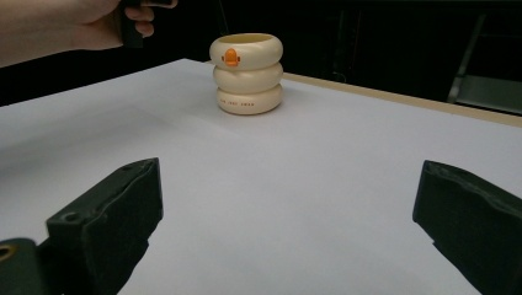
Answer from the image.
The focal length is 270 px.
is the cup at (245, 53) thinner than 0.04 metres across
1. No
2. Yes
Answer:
1
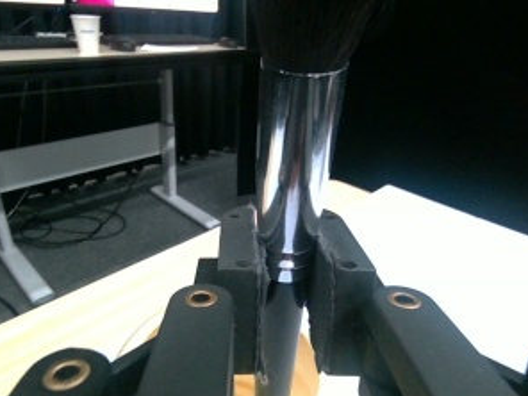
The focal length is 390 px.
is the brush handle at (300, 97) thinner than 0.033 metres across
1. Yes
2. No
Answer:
1
